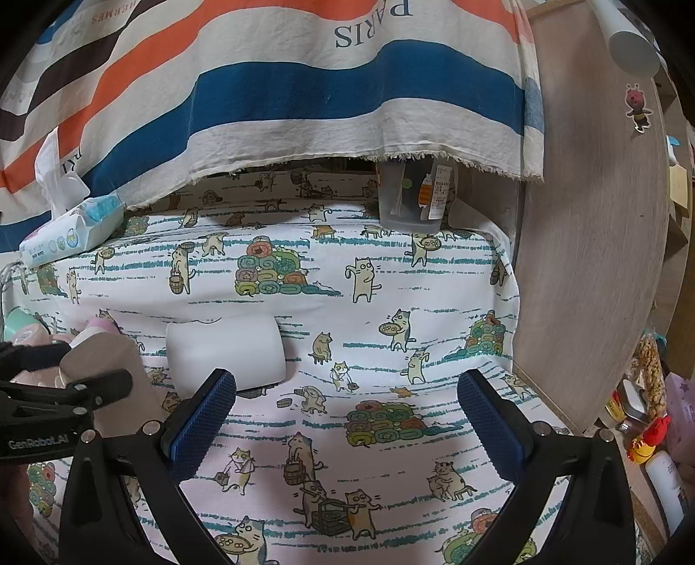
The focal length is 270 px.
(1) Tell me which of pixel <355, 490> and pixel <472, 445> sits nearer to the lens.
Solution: pixel <355, 490>
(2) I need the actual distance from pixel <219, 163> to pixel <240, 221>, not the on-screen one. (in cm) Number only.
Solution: 12.2
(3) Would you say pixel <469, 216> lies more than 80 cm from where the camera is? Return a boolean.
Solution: False
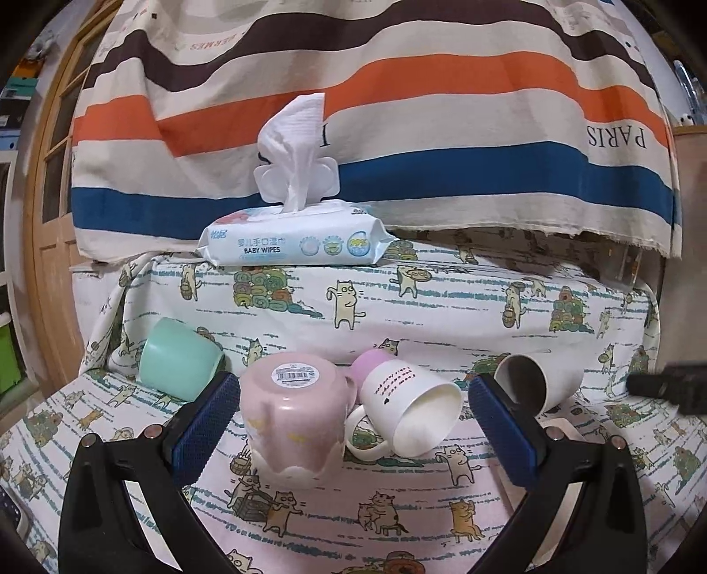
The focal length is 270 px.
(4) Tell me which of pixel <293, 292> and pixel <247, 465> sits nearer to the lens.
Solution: pixel <247, 465>
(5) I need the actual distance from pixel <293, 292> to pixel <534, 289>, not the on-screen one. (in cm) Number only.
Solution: 28.8
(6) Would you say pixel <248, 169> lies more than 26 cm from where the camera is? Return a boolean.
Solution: True
